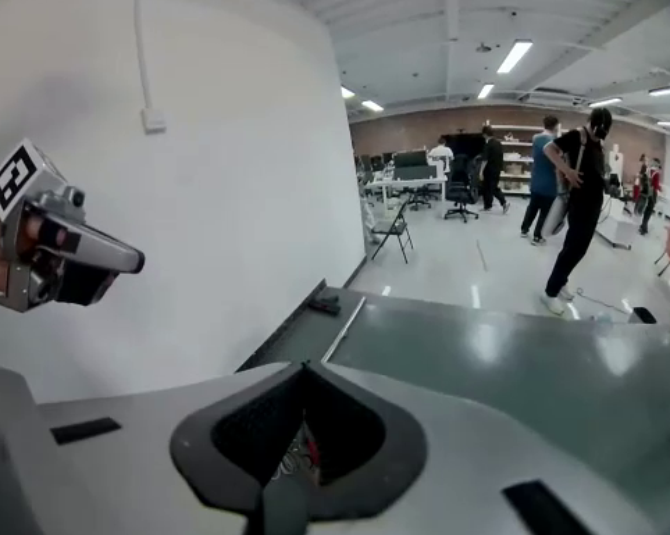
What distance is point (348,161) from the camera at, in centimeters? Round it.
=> 202 cm
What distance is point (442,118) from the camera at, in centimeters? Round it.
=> 447 cm
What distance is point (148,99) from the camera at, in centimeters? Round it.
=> 47 cm
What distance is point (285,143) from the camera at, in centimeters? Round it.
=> 119 cm
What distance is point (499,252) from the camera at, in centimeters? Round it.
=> 245 cm
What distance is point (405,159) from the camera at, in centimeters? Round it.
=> 362 cm
